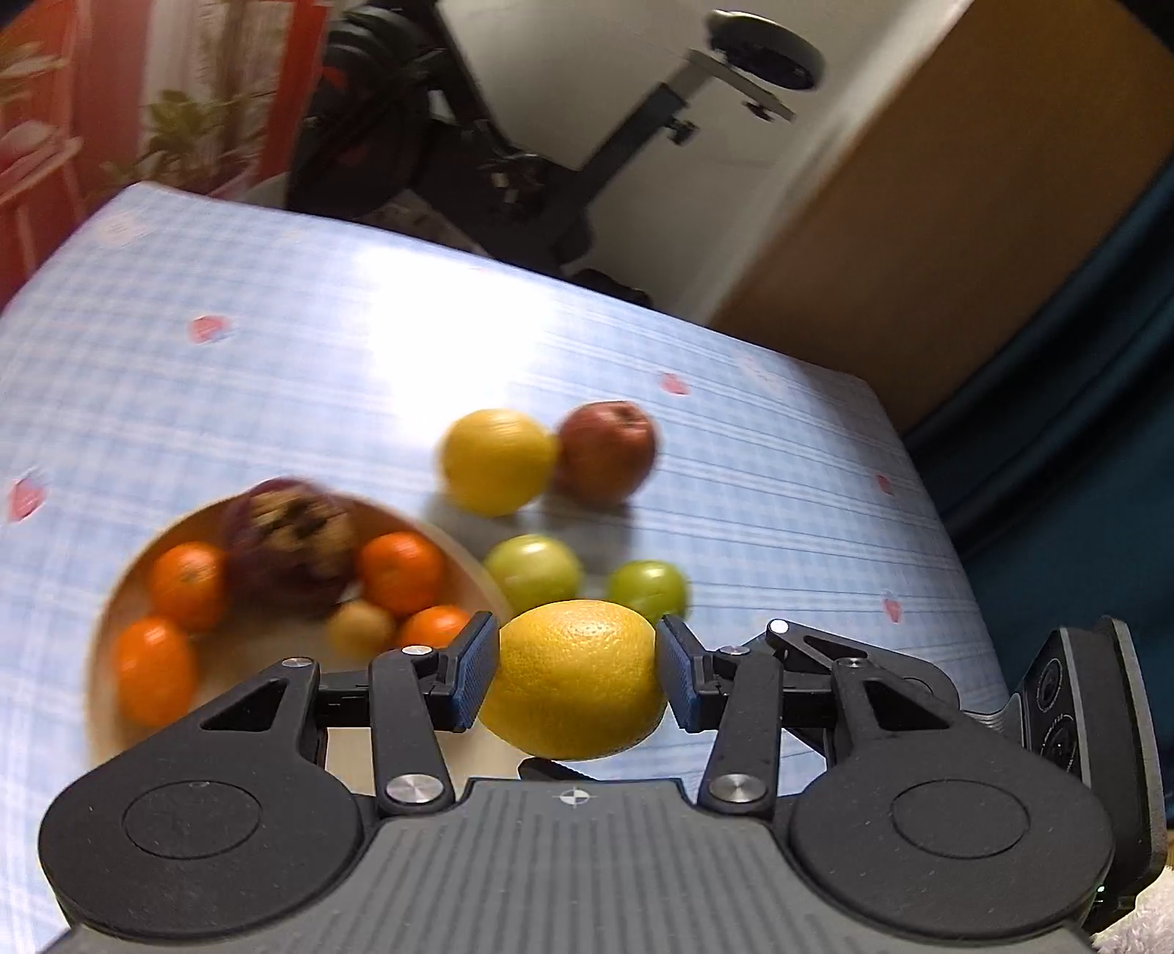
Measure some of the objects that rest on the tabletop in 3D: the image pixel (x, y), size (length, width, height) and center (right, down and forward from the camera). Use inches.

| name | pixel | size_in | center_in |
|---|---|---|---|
| red apple | [608, 449] | [1.9, 1.7, 2.2] | [0.2, -0.3, 12.4] |

